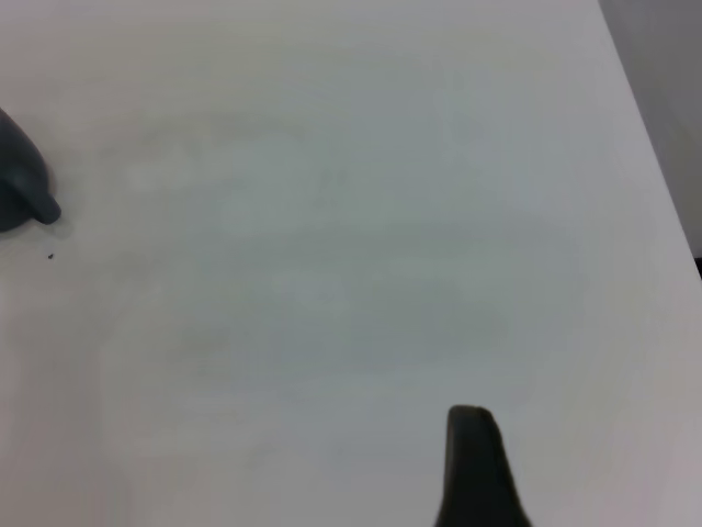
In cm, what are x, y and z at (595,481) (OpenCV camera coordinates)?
(17.1, 14.5, 46.0)

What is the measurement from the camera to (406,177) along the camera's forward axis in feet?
1.90

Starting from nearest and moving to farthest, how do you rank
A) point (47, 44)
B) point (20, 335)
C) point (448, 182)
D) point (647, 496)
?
point (647, 496), point (20, 335), point (448, 182), point (47, 44)

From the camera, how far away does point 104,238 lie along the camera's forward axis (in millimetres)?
546

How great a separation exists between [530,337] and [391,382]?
4.45 inches

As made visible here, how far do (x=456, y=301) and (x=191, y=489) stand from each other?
9.37 inches

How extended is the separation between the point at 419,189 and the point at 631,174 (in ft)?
0.60

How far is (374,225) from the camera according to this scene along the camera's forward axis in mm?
555

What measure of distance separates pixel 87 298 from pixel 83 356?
4.8 cm

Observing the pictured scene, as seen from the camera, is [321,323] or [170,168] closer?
[321,323]

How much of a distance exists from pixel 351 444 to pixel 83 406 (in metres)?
0.19

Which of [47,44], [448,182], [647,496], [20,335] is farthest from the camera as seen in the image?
[47,44]

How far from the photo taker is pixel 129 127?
0.60m

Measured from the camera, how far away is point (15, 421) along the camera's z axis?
47.5 cm

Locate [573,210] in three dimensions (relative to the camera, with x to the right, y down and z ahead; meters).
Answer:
(0.192, -0.050, 0.565)

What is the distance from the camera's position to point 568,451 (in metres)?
0.47

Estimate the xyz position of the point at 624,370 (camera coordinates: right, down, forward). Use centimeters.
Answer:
(20.7, 7.5, 49.8)

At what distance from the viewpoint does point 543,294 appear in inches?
20.73

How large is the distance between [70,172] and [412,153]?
296mm

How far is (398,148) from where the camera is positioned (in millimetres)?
593

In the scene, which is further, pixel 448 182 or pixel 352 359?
pixel 448 182

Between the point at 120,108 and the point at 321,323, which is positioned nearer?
the point at 321,323

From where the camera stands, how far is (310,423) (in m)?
0.48
